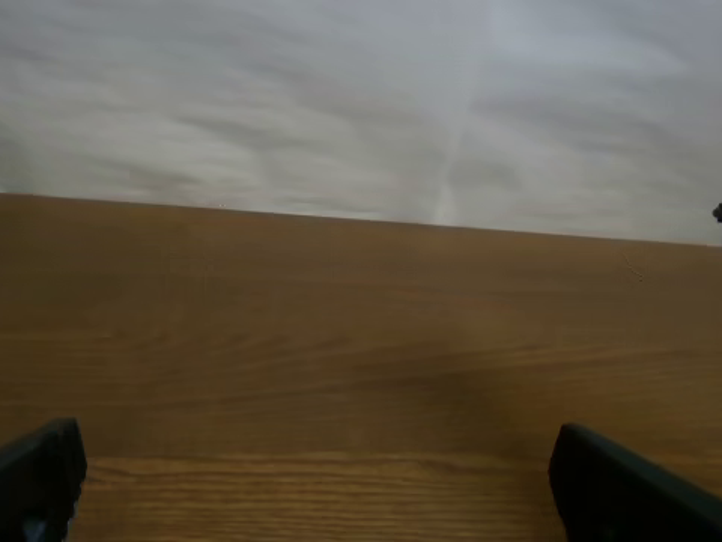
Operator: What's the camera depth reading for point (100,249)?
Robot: 48.1 cm
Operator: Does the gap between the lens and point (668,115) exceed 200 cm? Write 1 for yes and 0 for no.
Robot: 0
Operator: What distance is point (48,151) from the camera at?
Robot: 54.0 cm
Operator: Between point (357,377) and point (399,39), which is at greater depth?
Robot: Point (399,39)
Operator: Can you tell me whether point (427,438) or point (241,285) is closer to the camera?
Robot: Point (427,438)
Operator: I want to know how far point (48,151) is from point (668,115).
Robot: 78.3 cm
